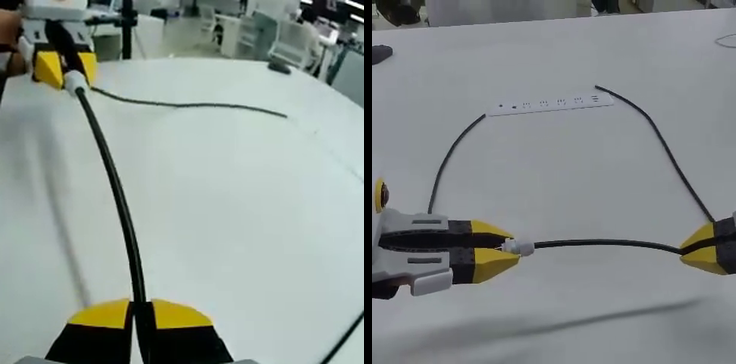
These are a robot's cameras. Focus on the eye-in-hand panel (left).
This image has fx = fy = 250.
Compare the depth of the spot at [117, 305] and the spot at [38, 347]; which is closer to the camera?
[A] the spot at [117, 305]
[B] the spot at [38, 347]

A

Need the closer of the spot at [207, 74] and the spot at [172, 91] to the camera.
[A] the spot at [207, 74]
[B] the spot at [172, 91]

B

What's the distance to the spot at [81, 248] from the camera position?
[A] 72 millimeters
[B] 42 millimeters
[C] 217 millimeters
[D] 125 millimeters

C

